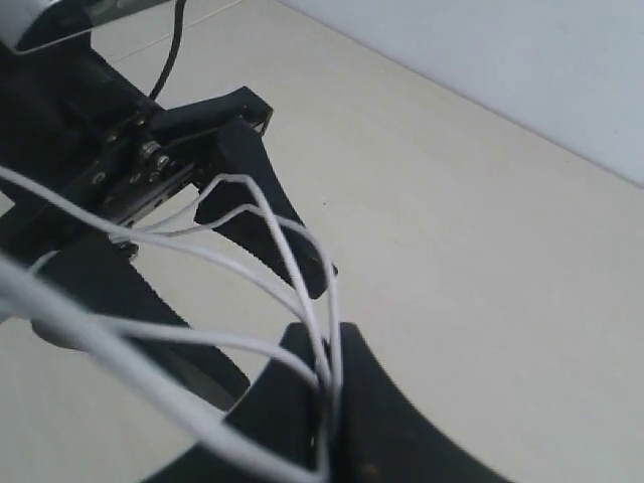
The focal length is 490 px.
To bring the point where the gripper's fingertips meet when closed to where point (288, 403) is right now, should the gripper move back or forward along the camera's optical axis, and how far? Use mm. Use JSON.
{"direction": "back", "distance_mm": 39}

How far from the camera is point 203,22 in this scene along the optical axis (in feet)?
2.803

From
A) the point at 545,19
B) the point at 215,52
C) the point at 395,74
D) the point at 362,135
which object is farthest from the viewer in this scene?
the point at 215,52

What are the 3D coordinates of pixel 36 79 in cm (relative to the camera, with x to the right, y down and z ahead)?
(-9.5, -4.8, 16.8)

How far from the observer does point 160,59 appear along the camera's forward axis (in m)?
0.787

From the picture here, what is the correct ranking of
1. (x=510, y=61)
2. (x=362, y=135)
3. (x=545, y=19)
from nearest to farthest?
(x=545, y=19) < (x=510, y=61) < (x=362, y=135)

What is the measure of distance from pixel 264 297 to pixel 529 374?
0.239 metres

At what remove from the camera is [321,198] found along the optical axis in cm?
55.4

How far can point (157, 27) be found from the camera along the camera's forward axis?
85.8cm

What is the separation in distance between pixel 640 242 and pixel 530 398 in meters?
0.200

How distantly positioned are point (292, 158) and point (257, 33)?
319 mm

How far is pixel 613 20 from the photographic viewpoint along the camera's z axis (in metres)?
0.430

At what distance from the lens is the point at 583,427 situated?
0.369m

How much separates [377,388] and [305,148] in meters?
0.542

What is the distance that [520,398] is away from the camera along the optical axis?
38.8cm

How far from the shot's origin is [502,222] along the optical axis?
0.505 m

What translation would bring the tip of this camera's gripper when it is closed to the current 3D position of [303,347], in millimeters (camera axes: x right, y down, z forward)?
(-3, -6, -18)

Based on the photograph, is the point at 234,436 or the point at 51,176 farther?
the point at 51,176

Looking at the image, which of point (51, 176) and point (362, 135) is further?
point (362, 135)

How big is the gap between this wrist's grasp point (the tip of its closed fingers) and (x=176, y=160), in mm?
111

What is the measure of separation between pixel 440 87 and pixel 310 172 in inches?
8.85

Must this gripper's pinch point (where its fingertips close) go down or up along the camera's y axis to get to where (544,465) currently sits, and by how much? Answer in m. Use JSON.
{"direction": "down", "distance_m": 0.141}

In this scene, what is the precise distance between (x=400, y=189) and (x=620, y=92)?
0.736ft

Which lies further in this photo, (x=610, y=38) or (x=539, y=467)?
(x=610, y=38)

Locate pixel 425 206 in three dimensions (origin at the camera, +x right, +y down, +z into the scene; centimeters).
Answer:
(11.2, -1.6, 53.0)

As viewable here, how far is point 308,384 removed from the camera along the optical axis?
89 millimetres

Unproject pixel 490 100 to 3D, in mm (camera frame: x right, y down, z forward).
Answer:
(208, -150, 611)
